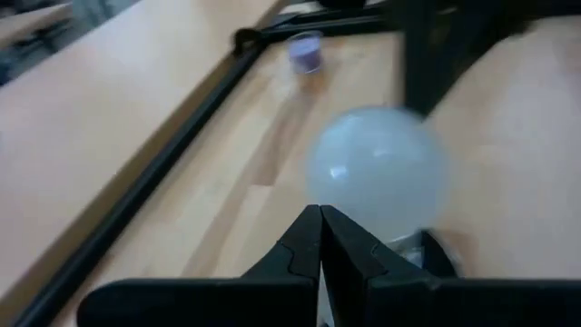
### If I'm looking through this camera, how far away is the small purple cup seen at x=305, y=50? [mm] A rough figure will do. Just the number.
431

### Estimate the camera's range to pixel x=501, y=143. [mm] A rough figure will do. Just the number.
271

### Distance of pixel x=508, y=262 from the lens? [mm] A rough figure will do. Just the number.
202

### What depth would a depth sensor at the camera report for pixel x=557, y=188? [mm] A rough figure will do. Just the number.
228

### Depth to pixel x=355, y=255, please. [mm] A rough figure will do. Just the number.
67

